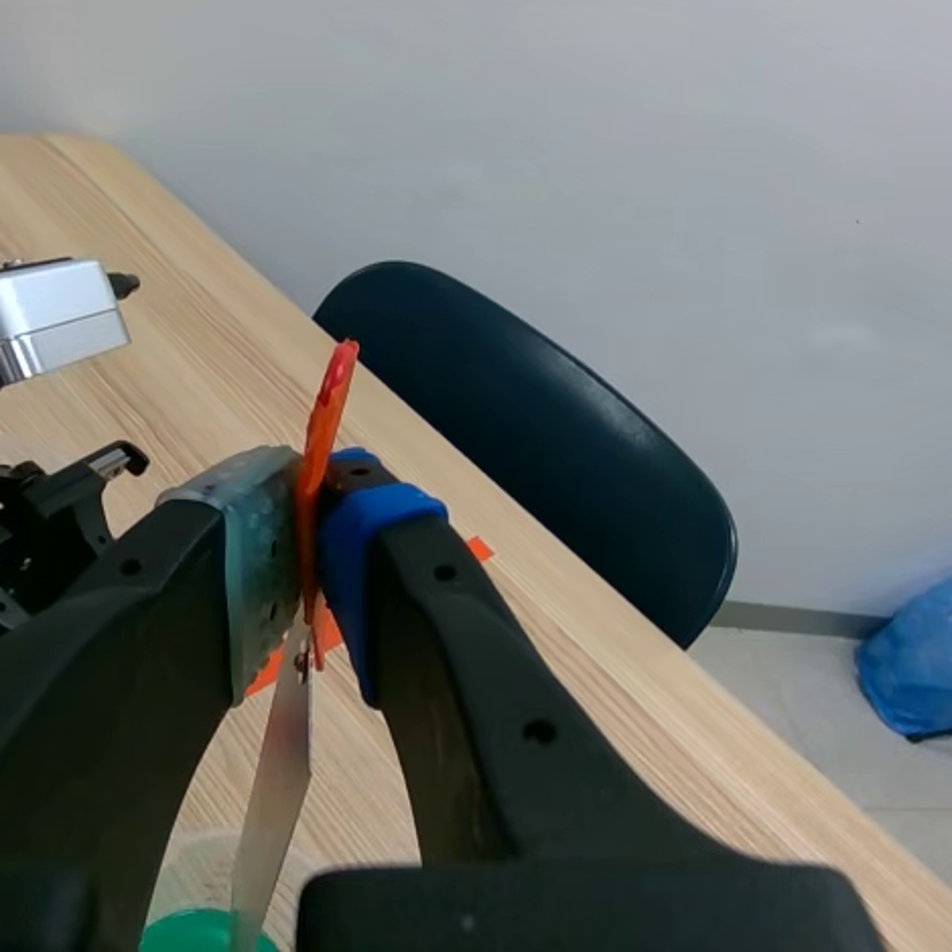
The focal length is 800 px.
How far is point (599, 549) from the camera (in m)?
0.63
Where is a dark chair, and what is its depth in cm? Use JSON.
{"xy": [557, 423], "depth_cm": 66.6}
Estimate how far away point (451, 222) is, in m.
1.01
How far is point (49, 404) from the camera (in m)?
0.55
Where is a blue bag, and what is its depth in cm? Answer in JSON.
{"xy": [942, 668], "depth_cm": 163.0}
